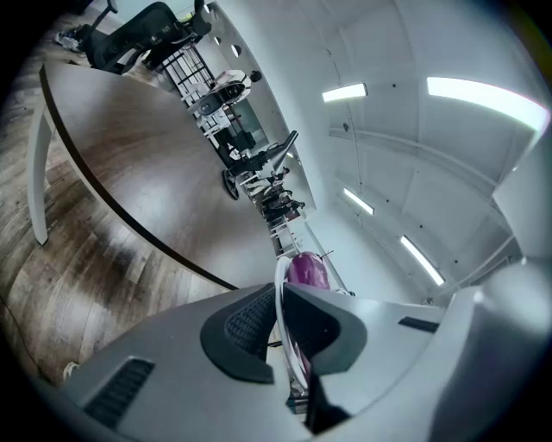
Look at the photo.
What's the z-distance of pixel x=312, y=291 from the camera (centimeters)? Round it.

9 cm

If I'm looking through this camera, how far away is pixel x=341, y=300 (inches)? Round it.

3 in

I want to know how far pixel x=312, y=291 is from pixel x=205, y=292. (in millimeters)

1295 mm

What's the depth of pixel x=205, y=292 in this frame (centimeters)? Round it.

101 cm

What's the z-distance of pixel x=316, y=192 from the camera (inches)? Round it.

198 in

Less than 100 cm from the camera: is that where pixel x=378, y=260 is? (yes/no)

No

